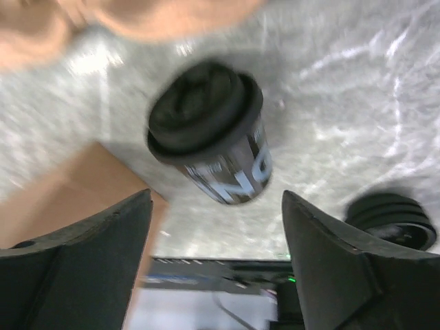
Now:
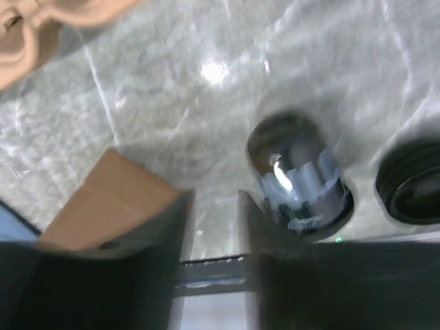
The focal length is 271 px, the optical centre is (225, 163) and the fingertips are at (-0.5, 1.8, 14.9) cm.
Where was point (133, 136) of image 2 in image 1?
[124, 135]
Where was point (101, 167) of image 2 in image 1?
[80, 156]
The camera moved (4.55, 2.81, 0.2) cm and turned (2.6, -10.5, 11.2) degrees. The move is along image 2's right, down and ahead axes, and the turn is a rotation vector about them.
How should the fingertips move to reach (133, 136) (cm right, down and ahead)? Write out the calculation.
Same point in image 1: (124, 135)
Lens distortion: small
With the camera's turn undone = (124, 135) rotated by (-2.6, 10.5, -11.2) degrees = (175, 163)
Disparity in x = 175 - 133 = 42 px
Pixels from centre = 175 - 225 = -50 px
Depth = (focal length × move right - pixels from centre × move ahead) / disparity = (271 × 4.55 - (-50) × 0.2) / 42 = (1233.05 - (-10)) / 42 = 1243.05 / 42 = 29.6 cm
Right of the camera = (x - centre x) × depth / focal length = (133 - 225) × 29.6 / 271 = -10.0 cm
Down from the camera = (y - centre y) × depth / focal length = (136 - 163) × 29.6 / 271 = -2.9 cm
Offset = (right, down, depth) - fingertips = (-10.0, -2.9, 29.6) - (-0.5, 1.8, 14.9) = (-9.5, -4.7, 14.7) cm
Is that point where the fingertips would close? no
